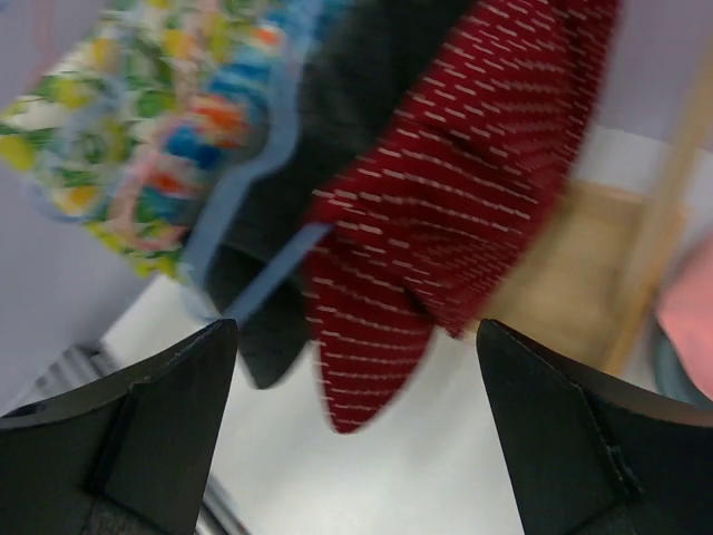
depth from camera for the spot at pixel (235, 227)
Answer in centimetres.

I'd estimate 26.0 centimetres.

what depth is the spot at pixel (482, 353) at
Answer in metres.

The camera is 0.145 metres from the spot at pixel (482, 353).

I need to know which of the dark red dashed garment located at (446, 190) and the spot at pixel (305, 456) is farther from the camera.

That's the spot at pixel (305, 456).

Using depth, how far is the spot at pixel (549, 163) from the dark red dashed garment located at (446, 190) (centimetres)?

That's roughly 11.7 centimetres.

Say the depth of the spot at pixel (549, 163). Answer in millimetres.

321 millimetres, roughly.

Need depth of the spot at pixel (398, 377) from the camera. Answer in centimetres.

It's 31.8 centimetres away.

